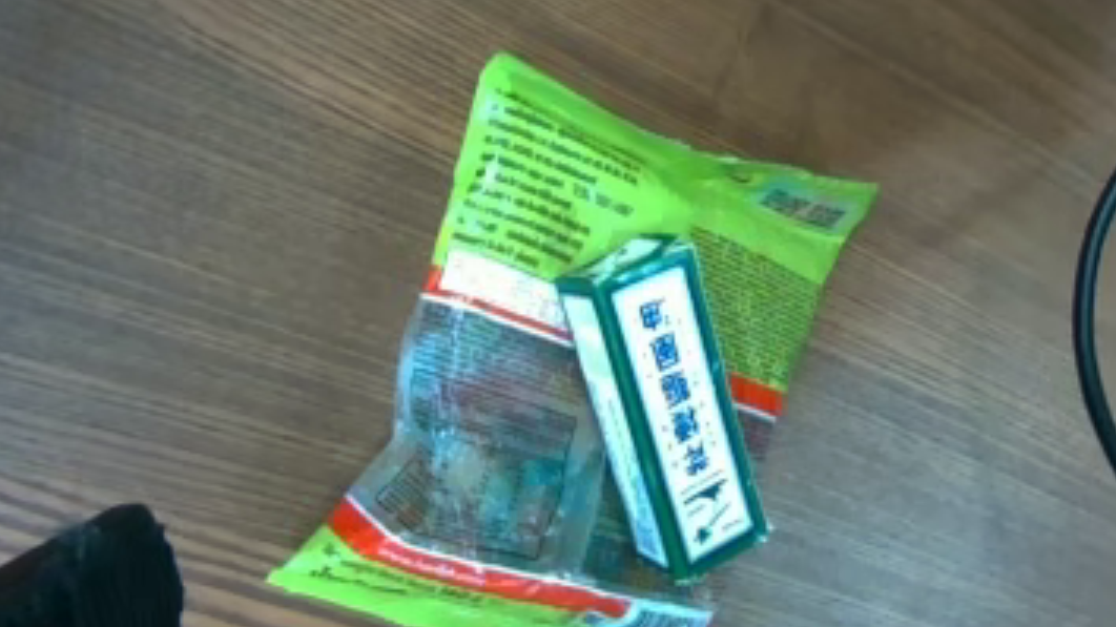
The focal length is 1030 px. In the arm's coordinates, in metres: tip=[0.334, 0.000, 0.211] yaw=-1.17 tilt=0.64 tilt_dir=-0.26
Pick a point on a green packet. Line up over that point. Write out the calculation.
Green packet: pixel (474, 543)
Spot straight below the gripper: (364, 332)
Offset right in the image ≈ 0.026 m
Offset up in the image ≈ -0.056 m
Image right, in the arm's axes = (cos(yaw), sin(yaw)) = (cos(-1.17), sin(-1.17)) = (0.390, -0.921)
Image up, in the arm's axes = (-sin(yaw), cos(yaw)) = (0.921, 0.390)
Move = offset right × image right + offset up × image up = 0.026 × (0.390, -0.921) + (-0.056) × (0.921, 0.390) = (-0.041, -0.046) m
Target = tip + move = (0.334, 0.000) + (-0.041, -0.046) = (0.293, -0.046) m
Length of the move = √((-0.041)² + (-0.046)²) = 0.062 m
Already lined up (within 0.02 m)? 0.062 ≥ 0.02, so no
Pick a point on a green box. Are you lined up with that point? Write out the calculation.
Green box: pixel (635, 304)
Spot straight below the gripper: (364, 332)
Offset right in the image ≈ 0.066 m
Offset up in the image ≈ 0.011 m
Image right, in the arm's axes = (cos(yaw), sin(yaw)) = (cos(-1.17), sin(-1.17)) = (0.390, -0.921)
Image up, in the arm's axes = (-sin(yaw), cos(yaw)) = (0.921, 0.390)
Move = offset right × image right + offset up × image up = 0.066 × (0.390, -0.921) + 0.011 × (0.921, 0.390) = (0.036, -0.056) m
Target = tip + move = (0.334, 0.000) + (0.036, -0.056) = (0.370, -0.056) m
Length of the move = √(0.036² + (-0.056)²) = 0.067 m
Lined up (within 0.02 m)? 0.067 ≥ 0.02, so no
